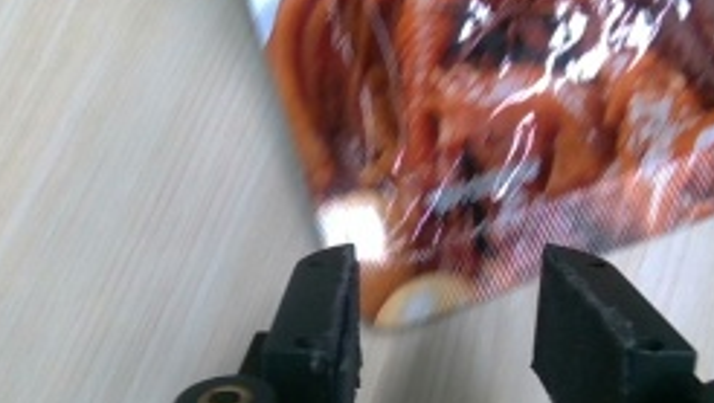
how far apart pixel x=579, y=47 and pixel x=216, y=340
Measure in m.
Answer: ~0.101m.
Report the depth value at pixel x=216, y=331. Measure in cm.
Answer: ~13.0cm.
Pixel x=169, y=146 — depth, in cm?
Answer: ~14.6cm.
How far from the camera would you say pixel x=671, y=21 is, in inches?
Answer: ~5.6in.
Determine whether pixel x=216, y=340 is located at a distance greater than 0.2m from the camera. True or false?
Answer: False.
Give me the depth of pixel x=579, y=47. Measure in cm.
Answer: ~14.0cm.
